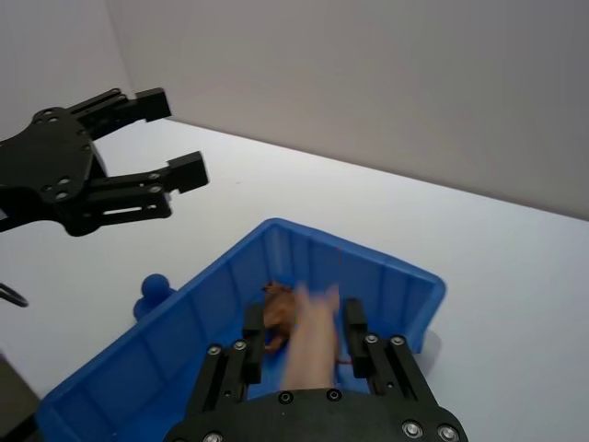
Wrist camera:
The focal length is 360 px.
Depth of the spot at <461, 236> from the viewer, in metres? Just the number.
0.433

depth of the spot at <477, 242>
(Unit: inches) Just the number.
16.6

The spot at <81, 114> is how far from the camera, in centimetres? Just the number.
22.0

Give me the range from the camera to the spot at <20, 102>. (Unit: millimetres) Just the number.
702

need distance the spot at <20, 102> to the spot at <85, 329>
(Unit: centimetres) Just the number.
57.8

